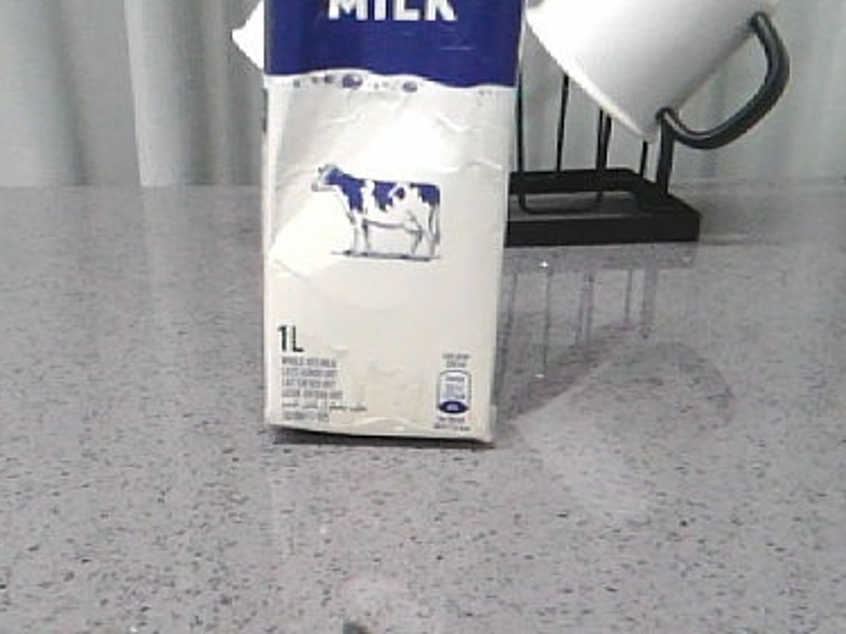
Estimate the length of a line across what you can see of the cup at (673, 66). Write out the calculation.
Actual span ≈ 10.2 cm
Edge pixels: (562, 66), (786, 66)
Apparent span = 786 - 562 = 224 px
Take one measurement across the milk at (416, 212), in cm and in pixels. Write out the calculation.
Actual span ≈ 7.1 cm
Edge pixels: (265, 212), (504, 212)
Apparent span = 504 - 265 = 239 px
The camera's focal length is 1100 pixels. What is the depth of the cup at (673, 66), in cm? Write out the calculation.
Distance from the camera = focal length * actual span / apparent span = 1100 * 10.2 / 224 = 50.1 cm
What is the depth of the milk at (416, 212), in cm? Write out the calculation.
Distance from the camera = focal length * actual span / apparent span = 1100 * 7.1 / 239 = 32.7 cm
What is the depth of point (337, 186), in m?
0.327
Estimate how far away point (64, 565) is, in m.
0.298
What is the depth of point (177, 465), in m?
0.352
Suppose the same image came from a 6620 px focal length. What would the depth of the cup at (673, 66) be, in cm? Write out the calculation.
Distance from the camera = focal length * actual span / apparent span = 6620 * 10.2 / 224 = 301.4 cm
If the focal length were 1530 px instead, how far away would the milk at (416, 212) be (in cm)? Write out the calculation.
Distance from the camera = focal length * actual span / apparent span = 1530 * 7.1 / 239 = 45.5 cm
